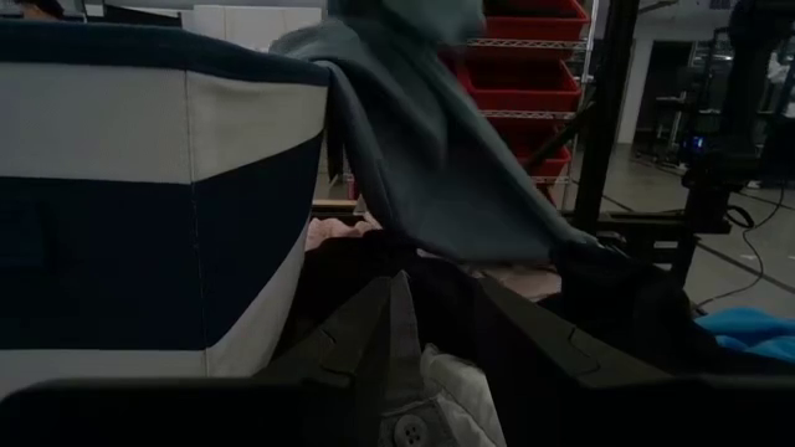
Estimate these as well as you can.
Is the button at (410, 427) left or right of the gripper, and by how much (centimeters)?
left: 0.6
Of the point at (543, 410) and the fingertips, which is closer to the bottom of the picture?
The point at (543, 410)
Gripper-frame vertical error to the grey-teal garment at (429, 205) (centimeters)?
down: 2.9
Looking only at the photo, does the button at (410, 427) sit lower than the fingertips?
Yes
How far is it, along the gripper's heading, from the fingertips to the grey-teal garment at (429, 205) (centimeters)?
18.2
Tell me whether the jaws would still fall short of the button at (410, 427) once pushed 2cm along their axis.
Yes
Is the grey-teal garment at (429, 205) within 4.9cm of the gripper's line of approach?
Yes
